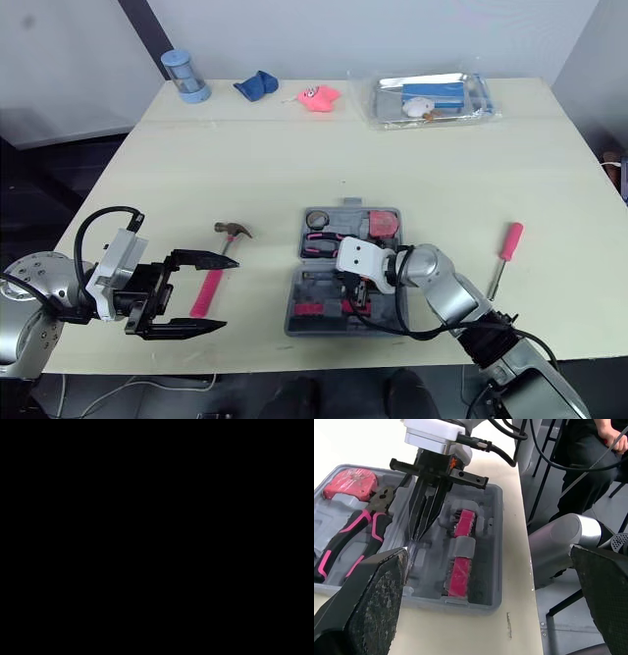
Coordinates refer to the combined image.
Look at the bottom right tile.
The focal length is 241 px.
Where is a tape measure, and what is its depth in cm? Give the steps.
Location: (349, 483)
Endpoints: (328, 482), (377, 485)
Size in the image = √((377 - 328)² + (485 - 482)²) = 49 px
Actual size ≈ 6.4 cm
Depth = focal length × actual size / size in the image = 241 × 6.4 / 49 = 31.5 cm
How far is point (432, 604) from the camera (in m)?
0.217
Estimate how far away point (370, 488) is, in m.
0.314
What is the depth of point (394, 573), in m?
0.084
